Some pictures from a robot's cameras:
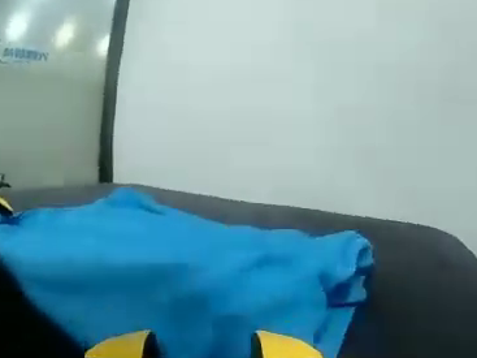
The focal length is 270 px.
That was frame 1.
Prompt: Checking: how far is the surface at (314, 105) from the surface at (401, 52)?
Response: 0.276 metres

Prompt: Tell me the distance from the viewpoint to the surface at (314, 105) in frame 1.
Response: 0.668 metres

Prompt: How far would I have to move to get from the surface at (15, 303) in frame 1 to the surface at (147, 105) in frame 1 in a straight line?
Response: 0.980 metres

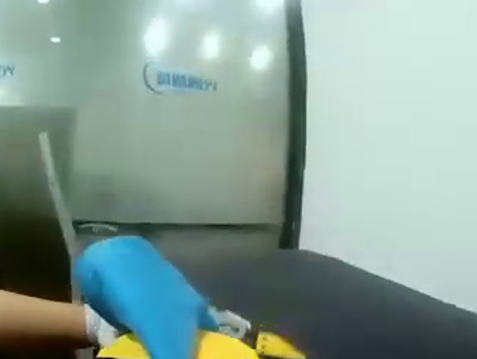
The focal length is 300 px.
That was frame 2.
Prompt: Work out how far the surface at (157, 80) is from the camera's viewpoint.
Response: 0.882 metres

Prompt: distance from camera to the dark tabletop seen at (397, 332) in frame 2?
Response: 0.412 metres

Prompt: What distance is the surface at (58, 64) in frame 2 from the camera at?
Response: 0.743 metres

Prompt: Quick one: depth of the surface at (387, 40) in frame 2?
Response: 0.718 metres

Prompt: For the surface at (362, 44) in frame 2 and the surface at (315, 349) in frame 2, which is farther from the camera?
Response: the surface at (362, 44) in frame 2

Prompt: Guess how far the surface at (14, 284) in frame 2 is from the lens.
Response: 0.719 metres

